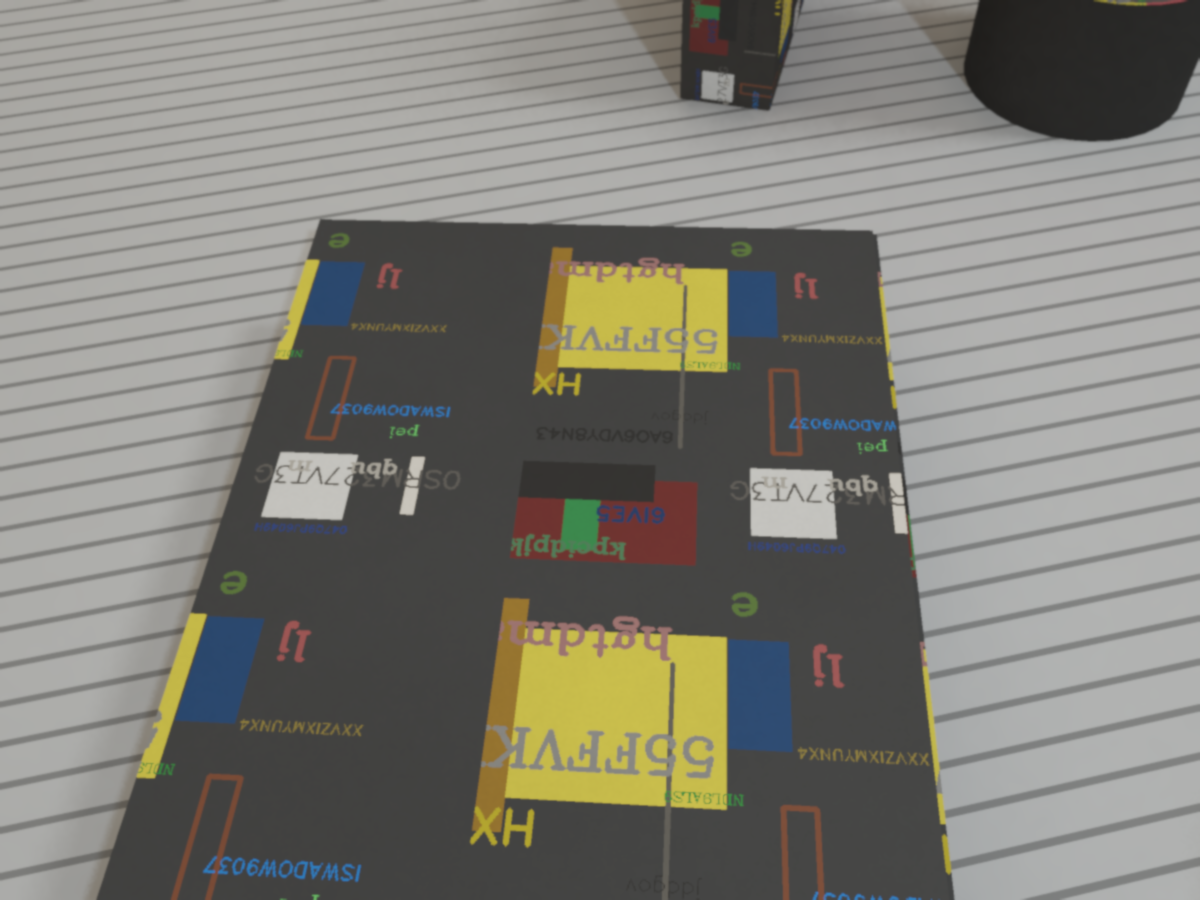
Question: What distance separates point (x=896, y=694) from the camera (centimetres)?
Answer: 18.0 centimeters

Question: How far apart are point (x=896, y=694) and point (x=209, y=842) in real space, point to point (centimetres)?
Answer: 10.6 centimeters

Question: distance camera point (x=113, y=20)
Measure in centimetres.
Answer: 36.4 centimeters

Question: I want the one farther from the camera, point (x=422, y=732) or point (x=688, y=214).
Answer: point (x=688, y=214)

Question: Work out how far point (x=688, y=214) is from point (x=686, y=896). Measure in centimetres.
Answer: 18.4 centimeters

